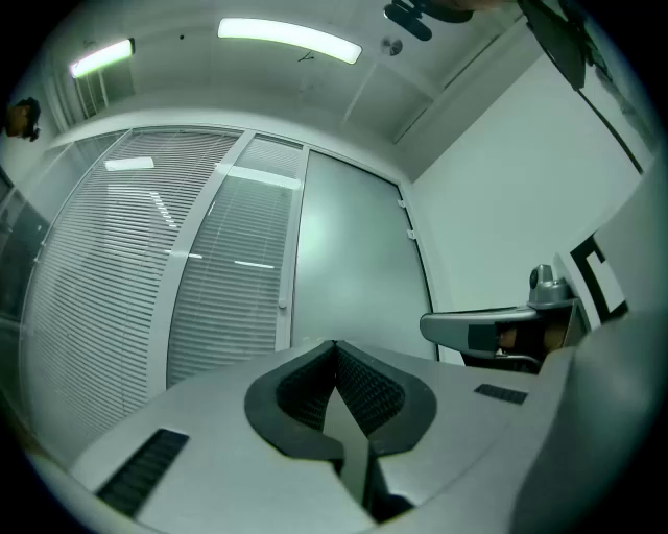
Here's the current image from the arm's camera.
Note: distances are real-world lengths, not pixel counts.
Kindly provide the distance between pixel x=445, y=154 and pixel x=410, y=194. No need to be exact. Reply in plain English. Answer: 55 centimetres
In this image, which is closer: pixel x=208, y=280 or pixel x=445, y=154? Reply in plain English. Answer: Pixel x=208, y=280 is closest.
I'm checking: pixel x=410, y=194 further than 200 centimetres from the camera? Write 1 for yes and 0 for no. Answer: 0
Compare pixel x=280, y=237 with pixel x=436, y=174: which one is closer to the camera? Reply in plain English. Answer: pixel x=280, y=237
